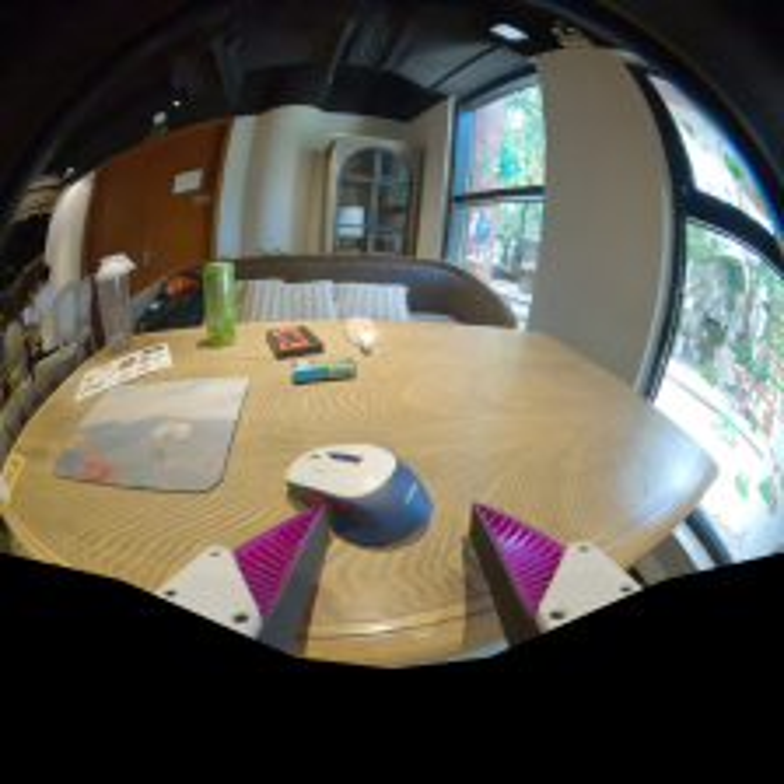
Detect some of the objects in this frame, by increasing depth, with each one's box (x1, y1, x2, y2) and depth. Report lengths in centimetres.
small white object: [536, 542, 640, 634], 6.9 cm
small white object: [154, 546, 262, 637], 7.0 cm
white and blue computer mouse: [287, 444, 430, 546], 17.5 cm
green battery pack: [294, 357, 357, 385], 37.9 cm
green can: [203, 262, 234, 346], 43.4 cm
black and red box: [266, 326, 326, 360], 48.3 cm
small white object: [346, 315, 382, 354], 53.2 cm
striped cushion: [238, 280, 336, 322], 121.4 cm
striped cushion: [336, 284, 410, 322], 130.9 cm
brown leather sofa: [133, 256, 514, 329], 150.7 cm
small white object: [175, 172, 203, 192], 193.8 cm
wooden glass cabinet: [322, 136, 420, 256], 220.0 cm

